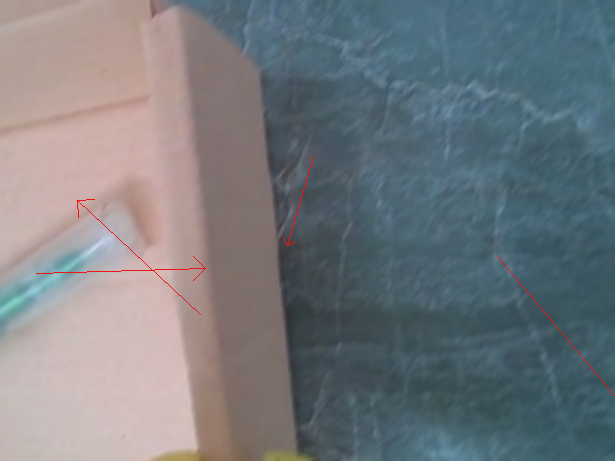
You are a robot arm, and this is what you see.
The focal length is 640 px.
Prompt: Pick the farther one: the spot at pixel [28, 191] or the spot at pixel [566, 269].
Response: The spot at pixel [28, 191].

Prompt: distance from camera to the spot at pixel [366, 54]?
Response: 119 mm.

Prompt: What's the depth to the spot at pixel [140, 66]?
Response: 116 mm.

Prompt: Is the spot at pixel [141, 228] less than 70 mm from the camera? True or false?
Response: False.

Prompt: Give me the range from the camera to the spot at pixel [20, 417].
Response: 147 mm.

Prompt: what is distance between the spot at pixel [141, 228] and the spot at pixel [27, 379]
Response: 49 mm.

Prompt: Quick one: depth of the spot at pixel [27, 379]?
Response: 146 mm.

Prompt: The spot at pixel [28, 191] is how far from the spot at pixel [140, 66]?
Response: 49 mm.

